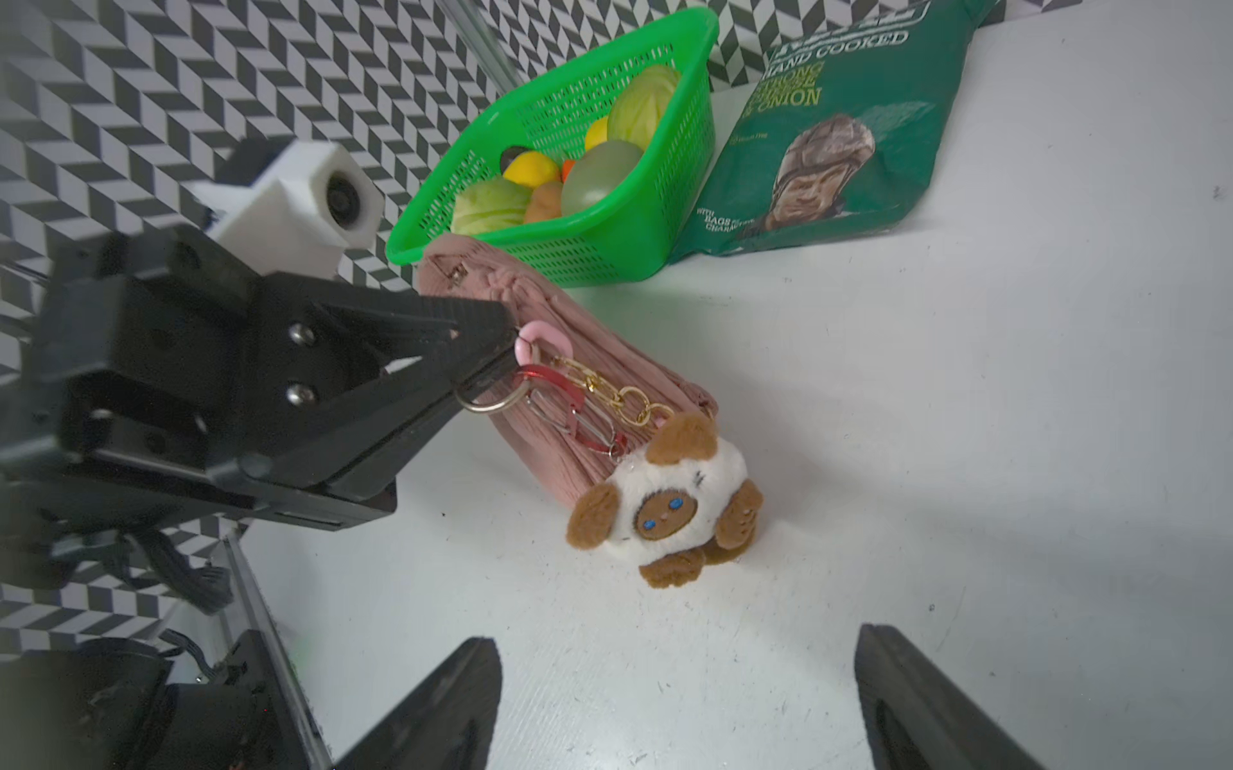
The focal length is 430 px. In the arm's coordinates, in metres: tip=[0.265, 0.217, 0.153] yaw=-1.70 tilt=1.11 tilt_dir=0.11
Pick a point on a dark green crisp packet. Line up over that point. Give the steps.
Dark green crisp packet: at (824, 167)
Spot straight below the gripper: (789, 683)
Gap right in the image ≈ 0.082 m
Gap up in the image ≈ 0.285 m
Image right, in the arm's axes = (cos(yaw), sin(yaw)) = (cos(-1.70), sin(-1.70)) = (-0.129, -0.992)
Image up, in the arm's axes = (-sin(yaw), cos(yaw)) = (0.992, -0.129)
Move = gap right × image right + gap up × image up = 0.082 × (-0.129, -0.992) + 0.285 × (0.992, -0.129) = (0.272, -0.118) m
New position = tip + move = (0.265, 0.217) + (0.272, -0.118) = (0.537, 0.099) m
Distance to move = √(0.272² + (-0.118)²) = 0.296 m
Lined up already (within 0.02 m)? 0.296 ≥ 0.02, so no
